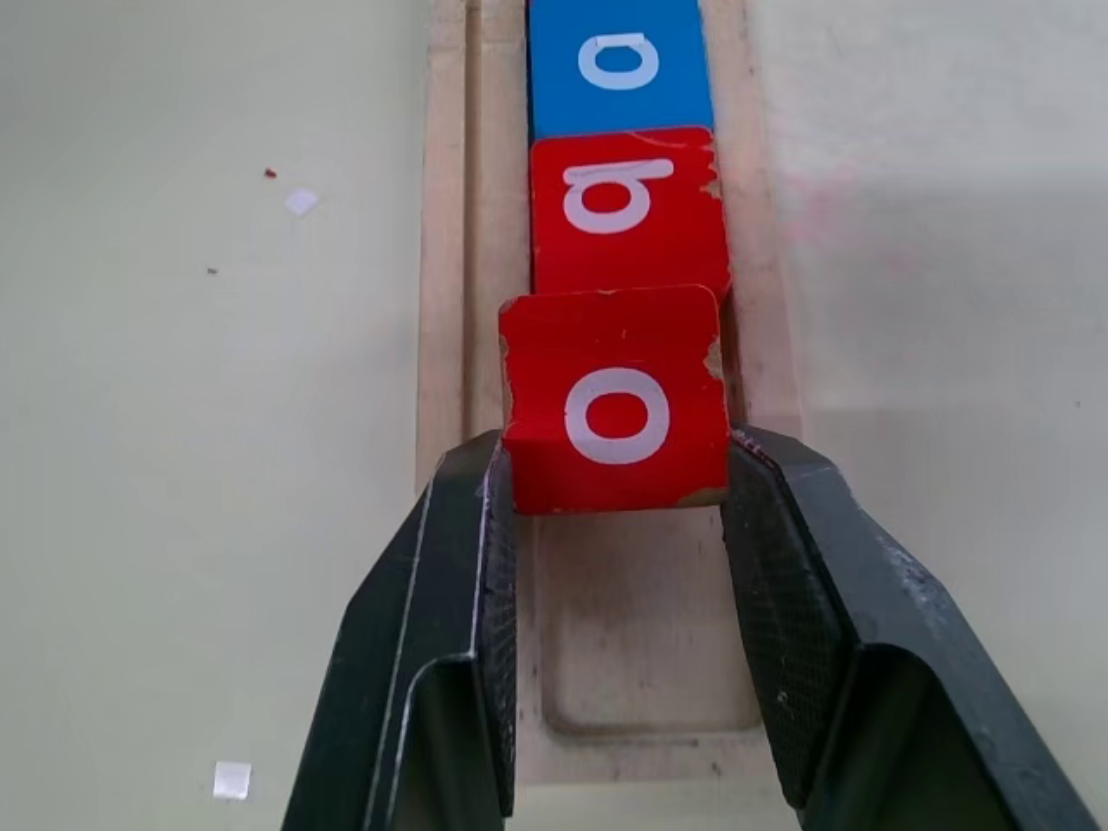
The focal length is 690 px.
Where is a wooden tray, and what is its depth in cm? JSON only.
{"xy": [636, 691], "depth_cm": 9.9}
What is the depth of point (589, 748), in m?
0.097
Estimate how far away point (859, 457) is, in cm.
11.0
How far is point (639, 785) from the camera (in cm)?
9.5
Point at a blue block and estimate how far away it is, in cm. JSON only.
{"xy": [648, 82], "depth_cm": 11.9}
